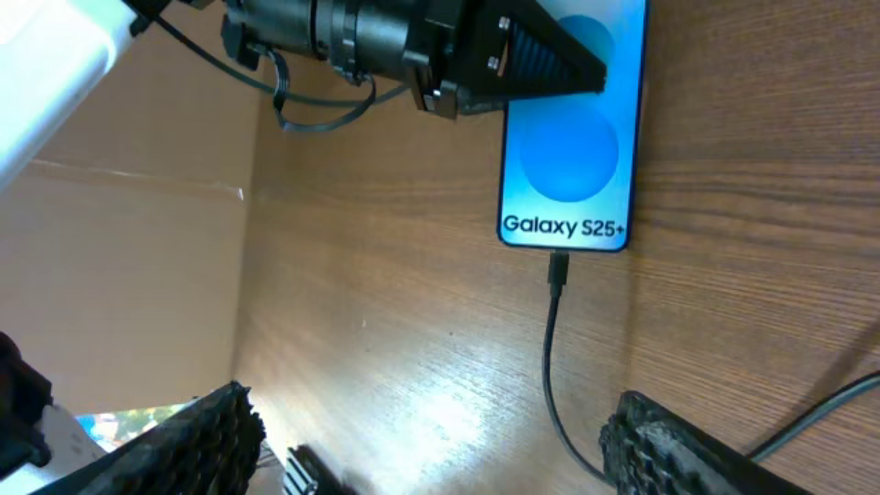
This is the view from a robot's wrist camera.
the phone located at [569, 132] alignment move from the gripper's centerline (cm)	right: 7.7 and up: 2.4
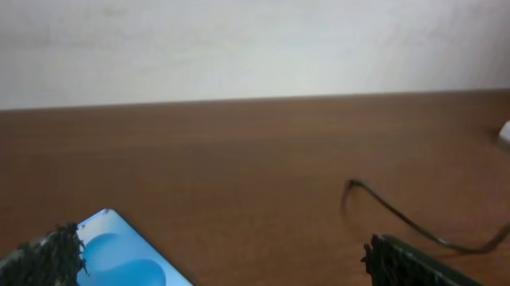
the phone located at [131, 281] alignment move from the gripper's centerline (cm)	left: 9.3 and down: 18.1
